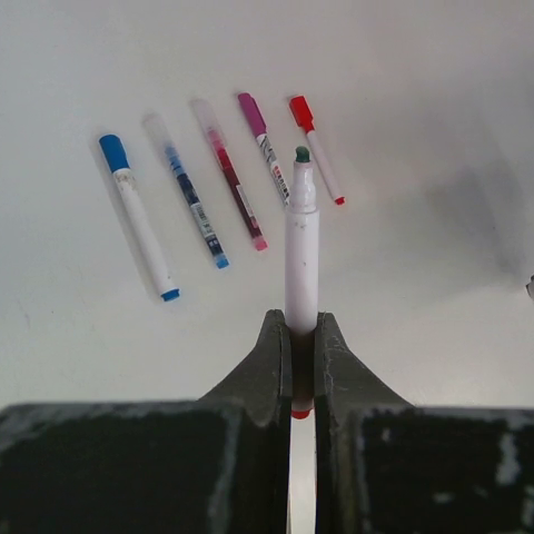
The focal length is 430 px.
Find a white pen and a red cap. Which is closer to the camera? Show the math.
White pen: pixel (110, 144), depth ~ 34.8 cm
Red cap: pixel (298, 105), depth ~ 39.3 cm
Compare the depths: 34.8 < 39.3
Closer to the camera: white pen
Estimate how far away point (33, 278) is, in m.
0.33
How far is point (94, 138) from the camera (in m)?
0.36
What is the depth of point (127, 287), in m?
0.34
